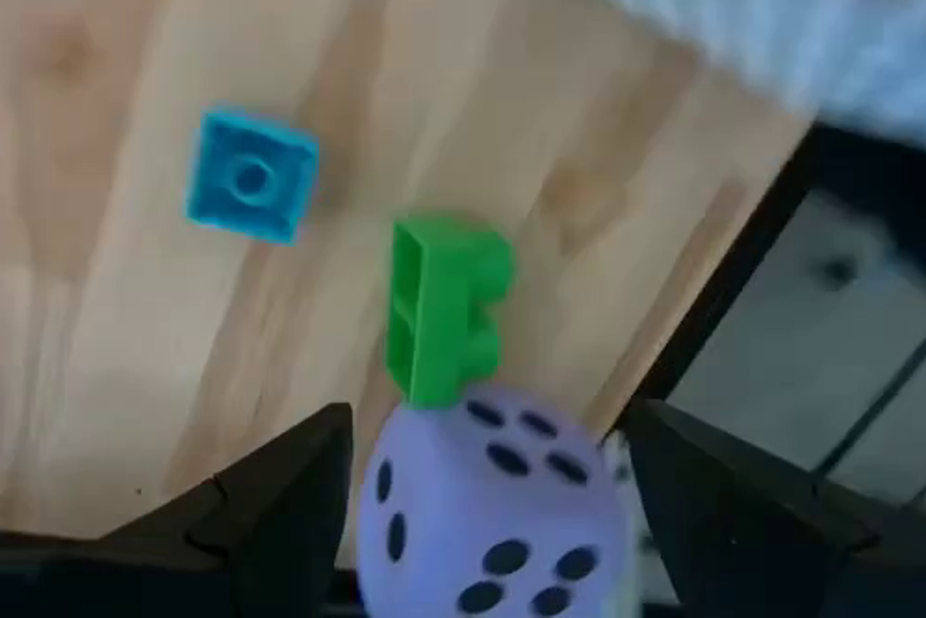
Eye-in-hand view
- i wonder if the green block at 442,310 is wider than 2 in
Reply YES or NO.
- NO
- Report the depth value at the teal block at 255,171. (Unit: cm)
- 17 cm
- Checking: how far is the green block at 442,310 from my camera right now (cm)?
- 20 cm
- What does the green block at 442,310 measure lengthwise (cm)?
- 7 cm
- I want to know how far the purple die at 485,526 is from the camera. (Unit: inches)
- 7 in
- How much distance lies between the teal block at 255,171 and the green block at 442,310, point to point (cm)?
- 7 cm
